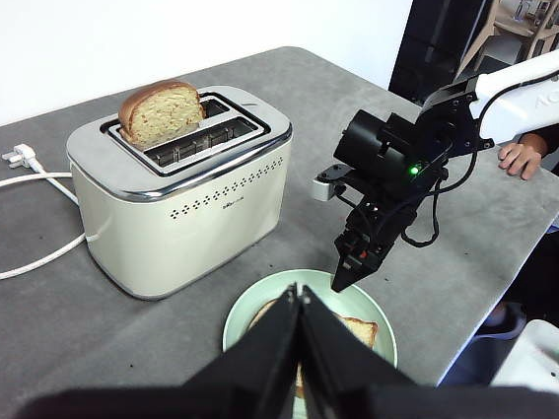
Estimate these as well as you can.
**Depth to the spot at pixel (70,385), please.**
470 mm

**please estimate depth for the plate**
556 mm

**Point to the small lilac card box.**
no small lilac card box in view

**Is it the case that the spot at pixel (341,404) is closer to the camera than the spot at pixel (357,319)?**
yes

